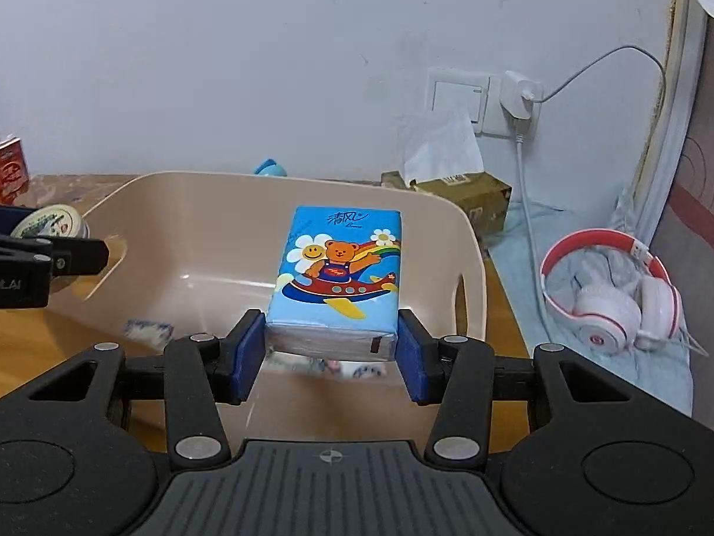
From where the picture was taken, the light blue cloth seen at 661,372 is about 16.1 inches away.
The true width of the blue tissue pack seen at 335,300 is 1.6 inches.
